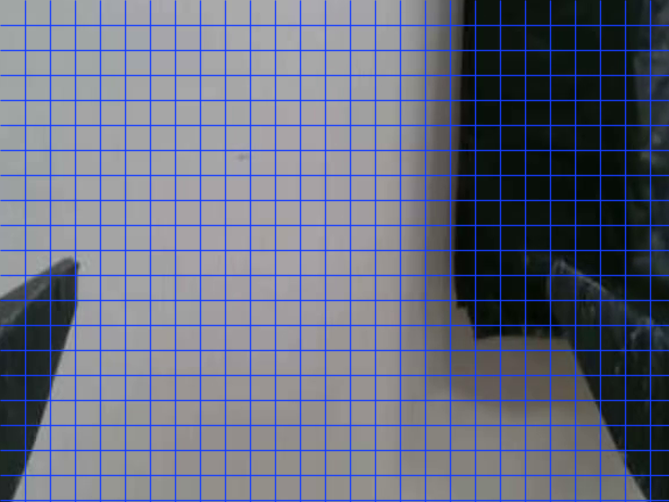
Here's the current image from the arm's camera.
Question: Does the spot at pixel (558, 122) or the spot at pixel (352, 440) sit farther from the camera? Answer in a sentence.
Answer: Between the spot at pixel (558, 122) and the spot at pixel (352, 440), the greater distance from the camera belongs to the spot at pixel (352, 440).

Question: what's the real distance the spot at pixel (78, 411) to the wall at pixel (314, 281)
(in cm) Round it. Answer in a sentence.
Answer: A string stretched from the spot at pixel (78, 411) to the wall at pixel (314, 281) would measure 20 centimeters.

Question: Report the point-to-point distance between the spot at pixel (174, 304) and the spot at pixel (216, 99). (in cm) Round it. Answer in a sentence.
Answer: Taking depth into account, the spot at pixel (174, 304) and the spot at pixel (216, 99) are 12 centimeters apart.

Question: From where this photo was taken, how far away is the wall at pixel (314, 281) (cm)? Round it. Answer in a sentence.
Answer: The picture puts the wall at pixel (314, 281) at a depth of 42 centimeters.

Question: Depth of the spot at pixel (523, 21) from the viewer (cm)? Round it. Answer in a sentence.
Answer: From the viewpoint of this photo, the spot at pixel (523, 21) is 36 centimeters away.

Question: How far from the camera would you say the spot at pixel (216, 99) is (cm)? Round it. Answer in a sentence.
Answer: As far as I can tell, the spot at pixel (216, 99) is 39 centimeters from the camera.

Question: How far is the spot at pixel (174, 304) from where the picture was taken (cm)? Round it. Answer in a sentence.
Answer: Along the camera's viewing axis, the spot at pixel (174, 304) is 41 centimeters out.

